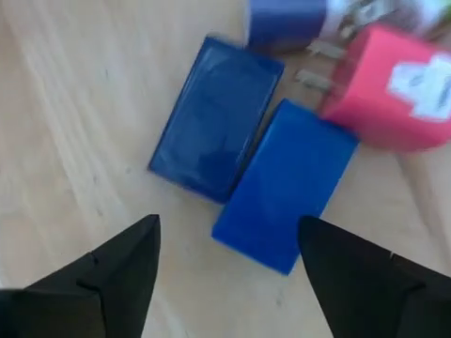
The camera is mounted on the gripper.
To be in the horizontal centre of the wrist-camera image, the pink plug-in charger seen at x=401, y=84 would need to be nudged to the left.
Relative to the pink plug-in charger, the small blue block seen at x=285, y=189 is on the left in the image.
In this shot, the vertical image direction of the small blue block seen at x=285, y=189 with respect to the pink plug-in charger is down.
